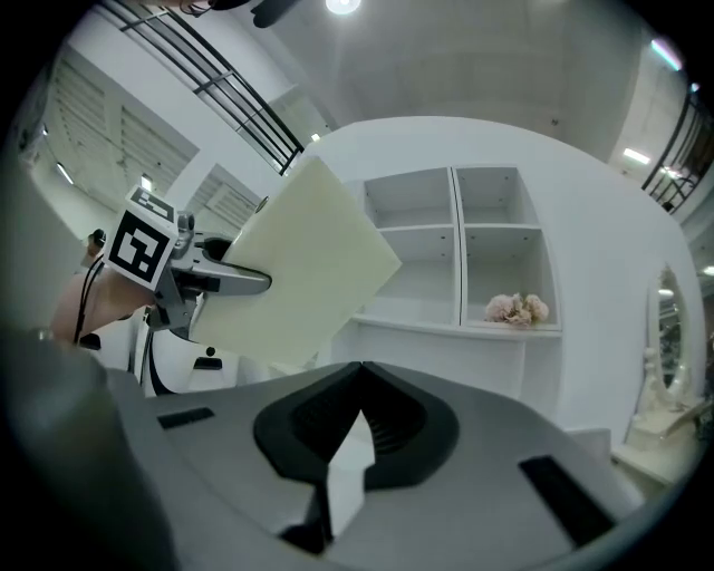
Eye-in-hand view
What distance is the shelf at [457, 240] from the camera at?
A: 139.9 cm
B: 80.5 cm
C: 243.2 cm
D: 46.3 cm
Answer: D
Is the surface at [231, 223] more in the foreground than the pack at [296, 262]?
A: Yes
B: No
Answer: B
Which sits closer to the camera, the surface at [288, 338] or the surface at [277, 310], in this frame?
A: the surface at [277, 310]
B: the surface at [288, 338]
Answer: A
